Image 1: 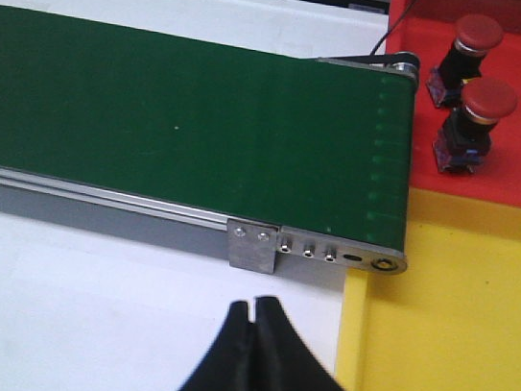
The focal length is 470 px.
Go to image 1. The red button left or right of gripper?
Right.
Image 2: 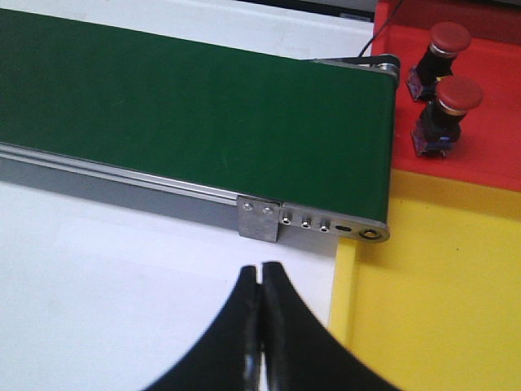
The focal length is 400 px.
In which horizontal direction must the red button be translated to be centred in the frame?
Left.
